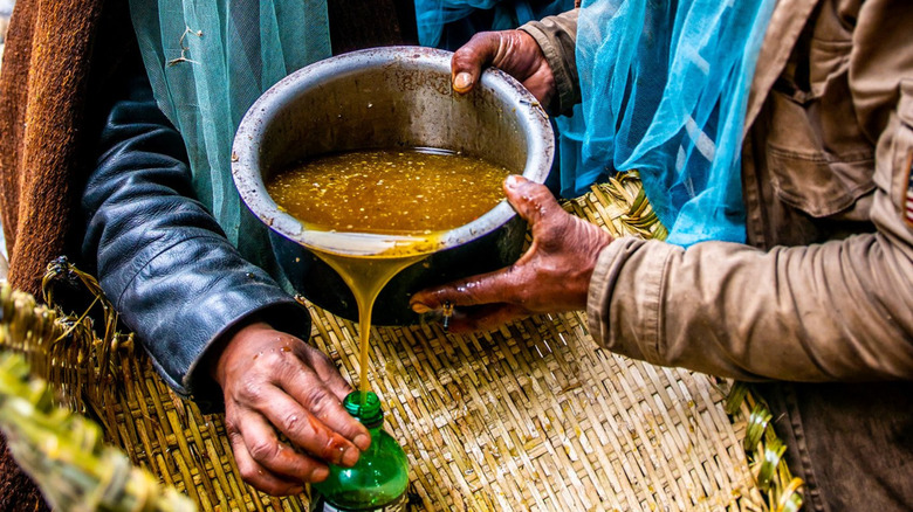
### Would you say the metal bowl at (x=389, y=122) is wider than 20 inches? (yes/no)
no

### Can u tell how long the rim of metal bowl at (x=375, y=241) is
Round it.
It's about 10 inches long.

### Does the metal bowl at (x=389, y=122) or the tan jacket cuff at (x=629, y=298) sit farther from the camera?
The metal bowl, I'd say.

